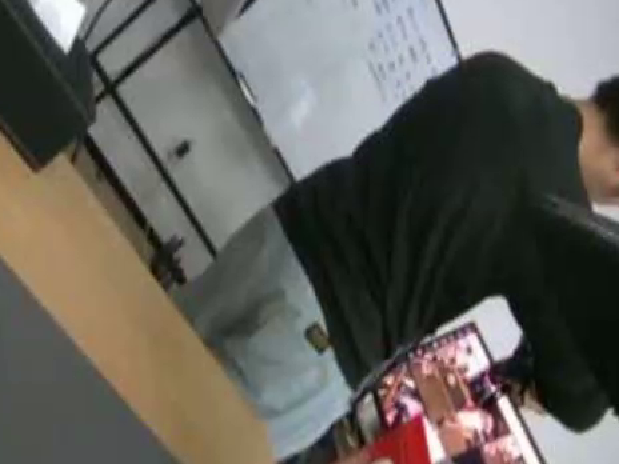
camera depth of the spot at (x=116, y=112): 289 cm
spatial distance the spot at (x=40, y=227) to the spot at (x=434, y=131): 87 cm
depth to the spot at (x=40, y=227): 70 cm
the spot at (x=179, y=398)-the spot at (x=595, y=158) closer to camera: the spot at (x=179, y=398)
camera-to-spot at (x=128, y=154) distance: 300 cm
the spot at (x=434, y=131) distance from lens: 136 cm
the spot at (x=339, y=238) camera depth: 139 cm
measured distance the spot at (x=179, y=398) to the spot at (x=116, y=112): 220 cm
